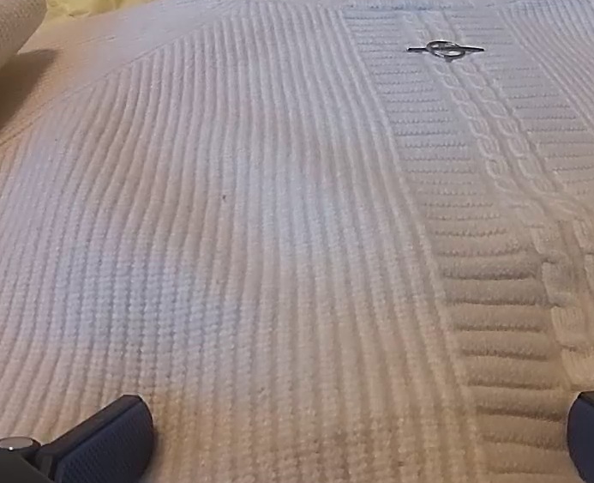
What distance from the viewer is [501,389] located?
14.4 cm

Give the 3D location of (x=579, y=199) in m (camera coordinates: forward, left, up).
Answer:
(0.196, -0.092, 0.014)

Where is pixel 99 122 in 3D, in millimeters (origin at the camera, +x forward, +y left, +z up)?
(245, 79, 47)

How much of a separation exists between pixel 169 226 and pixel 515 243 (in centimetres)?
10.4

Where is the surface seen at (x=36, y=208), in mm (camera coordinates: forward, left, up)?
(204, 88, 11)

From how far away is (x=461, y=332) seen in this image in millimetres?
158

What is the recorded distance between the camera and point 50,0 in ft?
1.311

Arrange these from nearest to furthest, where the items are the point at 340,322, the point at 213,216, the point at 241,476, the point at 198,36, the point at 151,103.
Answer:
the point at 241,476 → the point at 340,322 → the point at 213,216 → the point at 151,103 → the point at 198,36

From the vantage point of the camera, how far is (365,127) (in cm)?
23.8

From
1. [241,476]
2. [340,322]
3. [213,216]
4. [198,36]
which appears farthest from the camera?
[198,36]

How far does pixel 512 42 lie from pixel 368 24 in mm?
76

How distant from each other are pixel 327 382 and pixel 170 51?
20.9 centimetres

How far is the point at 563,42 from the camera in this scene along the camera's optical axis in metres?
0.304

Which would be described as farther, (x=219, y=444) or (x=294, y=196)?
(x=294, y=196)

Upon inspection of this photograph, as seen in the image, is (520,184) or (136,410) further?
(520,184)

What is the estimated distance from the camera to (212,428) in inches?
5.51

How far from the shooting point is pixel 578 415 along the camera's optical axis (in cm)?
12.6

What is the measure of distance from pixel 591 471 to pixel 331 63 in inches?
8.52

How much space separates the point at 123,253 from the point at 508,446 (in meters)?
0.119

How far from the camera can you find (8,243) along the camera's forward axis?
0.633 ft

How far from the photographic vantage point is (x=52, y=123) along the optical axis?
249mm

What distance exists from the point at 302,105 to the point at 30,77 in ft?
0.472

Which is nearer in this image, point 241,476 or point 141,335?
point 241,476
